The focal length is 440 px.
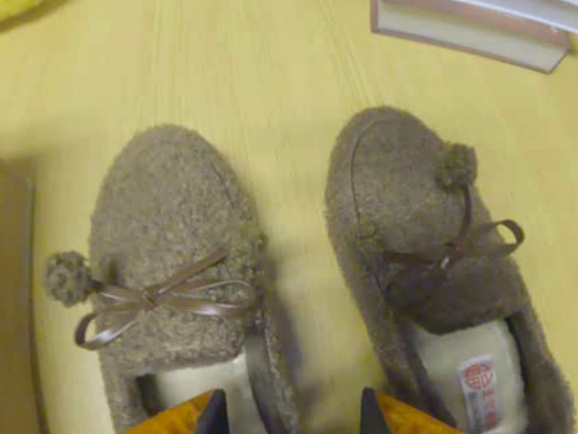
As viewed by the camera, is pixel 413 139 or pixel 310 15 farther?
pixel 310 15

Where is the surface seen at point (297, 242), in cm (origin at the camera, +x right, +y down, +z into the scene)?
(0.4, 1.6, 23.9)

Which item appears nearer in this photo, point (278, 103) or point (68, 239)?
point (68, 239)

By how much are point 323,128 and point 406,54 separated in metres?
0.115

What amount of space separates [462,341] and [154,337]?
125mm

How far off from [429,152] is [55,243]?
213 mm

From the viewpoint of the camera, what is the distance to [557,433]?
138 mm

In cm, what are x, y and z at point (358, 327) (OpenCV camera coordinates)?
(3.6, 6.7, 22.1)

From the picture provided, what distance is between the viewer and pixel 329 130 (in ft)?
0.899

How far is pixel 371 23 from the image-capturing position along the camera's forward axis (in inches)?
12.77

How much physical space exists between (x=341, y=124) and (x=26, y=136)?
216 millimetres

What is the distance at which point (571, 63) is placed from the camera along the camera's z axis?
334 mm

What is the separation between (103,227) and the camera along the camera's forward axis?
0.611 ft

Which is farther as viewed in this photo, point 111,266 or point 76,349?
point 76,349

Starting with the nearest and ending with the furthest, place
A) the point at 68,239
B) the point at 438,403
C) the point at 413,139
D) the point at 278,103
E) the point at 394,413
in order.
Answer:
the point at 394,413 → the point at 438,403 → the point at 413,139 → the point at 68,239 → the point at 278,103

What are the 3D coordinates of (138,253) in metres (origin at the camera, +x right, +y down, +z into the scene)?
(-0.062, 0.017, 0.172)

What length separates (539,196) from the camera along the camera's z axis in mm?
264

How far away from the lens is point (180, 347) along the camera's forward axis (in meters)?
0.149

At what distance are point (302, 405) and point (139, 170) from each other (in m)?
0.154

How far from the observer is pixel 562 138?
0.954 ft

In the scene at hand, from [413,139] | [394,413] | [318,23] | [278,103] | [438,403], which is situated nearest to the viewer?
[394,413]

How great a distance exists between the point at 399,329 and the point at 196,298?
82 mm

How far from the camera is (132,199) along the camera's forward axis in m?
0.187
